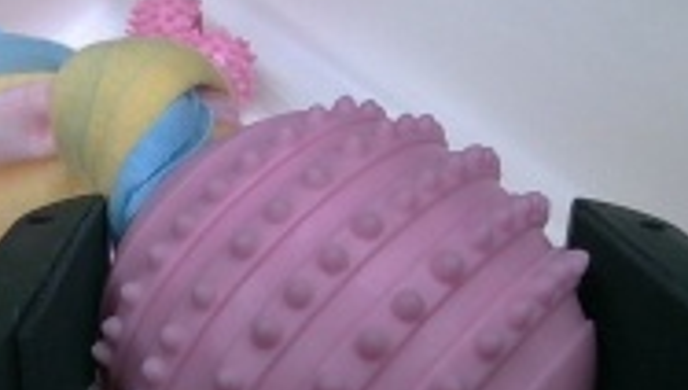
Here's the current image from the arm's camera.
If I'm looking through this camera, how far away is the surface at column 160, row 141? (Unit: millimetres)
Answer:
91mm from the camera.
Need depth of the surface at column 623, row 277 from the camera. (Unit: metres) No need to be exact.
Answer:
Its depth is about 0.08m.
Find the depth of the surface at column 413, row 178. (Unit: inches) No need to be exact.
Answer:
About 3in.
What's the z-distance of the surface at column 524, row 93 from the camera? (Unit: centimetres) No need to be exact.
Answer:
The camera is 26cm from the surface at column 524, row 93.
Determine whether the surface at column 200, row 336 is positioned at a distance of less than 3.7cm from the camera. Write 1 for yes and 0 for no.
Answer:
0
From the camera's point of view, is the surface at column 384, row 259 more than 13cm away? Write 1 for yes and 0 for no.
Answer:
0
